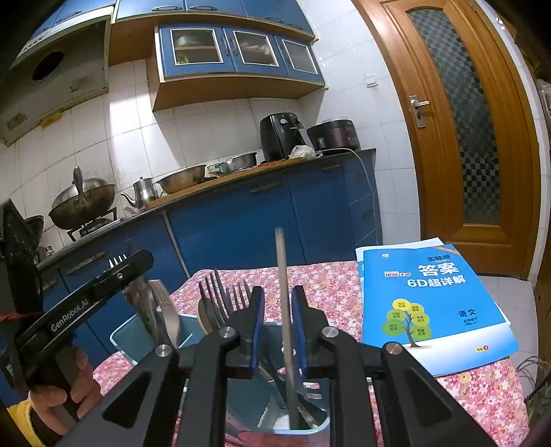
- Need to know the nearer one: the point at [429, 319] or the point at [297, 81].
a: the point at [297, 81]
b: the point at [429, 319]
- b
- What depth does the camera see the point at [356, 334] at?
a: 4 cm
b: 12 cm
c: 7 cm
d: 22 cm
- d
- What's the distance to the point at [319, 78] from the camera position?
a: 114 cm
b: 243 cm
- a
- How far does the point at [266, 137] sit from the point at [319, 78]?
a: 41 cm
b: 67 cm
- b
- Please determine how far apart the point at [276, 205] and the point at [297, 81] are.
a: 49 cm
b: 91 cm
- b
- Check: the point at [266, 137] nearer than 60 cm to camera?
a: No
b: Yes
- a
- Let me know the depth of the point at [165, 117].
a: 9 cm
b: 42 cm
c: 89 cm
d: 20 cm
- c
